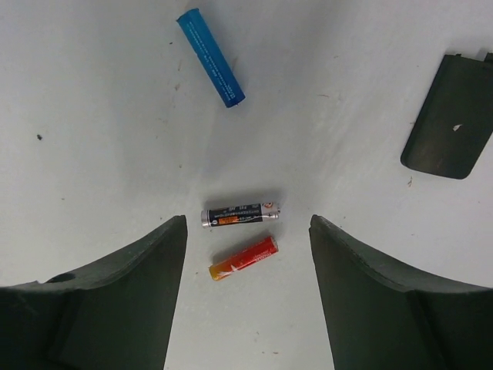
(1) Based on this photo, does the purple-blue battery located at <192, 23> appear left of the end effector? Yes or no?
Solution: Yes.
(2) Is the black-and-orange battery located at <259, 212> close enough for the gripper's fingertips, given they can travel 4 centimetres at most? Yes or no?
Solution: Yes.
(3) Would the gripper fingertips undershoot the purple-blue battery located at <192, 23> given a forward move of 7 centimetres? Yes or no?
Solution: No.
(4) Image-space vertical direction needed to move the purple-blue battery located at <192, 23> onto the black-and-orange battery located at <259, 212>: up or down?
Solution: down
